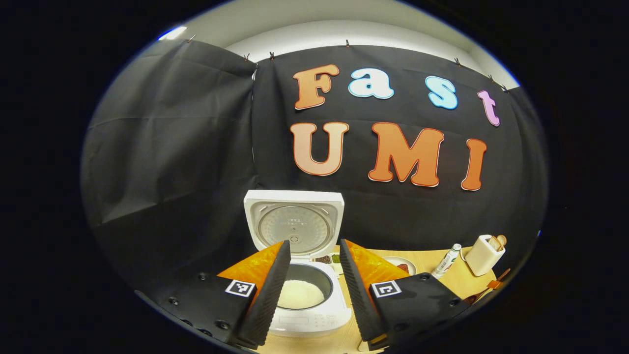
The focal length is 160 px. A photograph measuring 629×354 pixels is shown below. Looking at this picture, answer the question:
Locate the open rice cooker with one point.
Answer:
[307, 300]

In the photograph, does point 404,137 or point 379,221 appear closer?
point 404,137

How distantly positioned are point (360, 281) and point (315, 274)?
39.5cm

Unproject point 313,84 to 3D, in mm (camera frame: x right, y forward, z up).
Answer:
(-11, 763, 615)

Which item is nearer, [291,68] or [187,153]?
[187,153]

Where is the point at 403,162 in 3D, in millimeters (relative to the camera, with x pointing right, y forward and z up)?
(416, 657, 81)

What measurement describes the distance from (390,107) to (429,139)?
0.852 feet

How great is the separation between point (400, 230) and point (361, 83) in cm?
91.6

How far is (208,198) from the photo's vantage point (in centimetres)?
66.0

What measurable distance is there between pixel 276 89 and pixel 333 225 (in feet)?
3.221

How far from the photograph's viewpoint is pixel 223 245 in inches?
28.86

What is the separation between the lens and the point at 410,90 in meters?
0.574

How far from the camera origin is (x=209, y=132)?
24.93 inches

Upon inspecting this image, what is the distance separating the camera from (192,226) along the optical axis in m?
0.552

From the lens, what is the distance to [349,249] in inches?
4.76

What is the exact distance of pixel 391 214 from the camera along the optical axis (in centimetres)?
71.9

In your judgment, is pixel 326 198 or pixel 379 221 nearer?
pixel 326 198

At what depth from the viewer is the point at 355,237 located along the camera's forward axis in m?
0.818
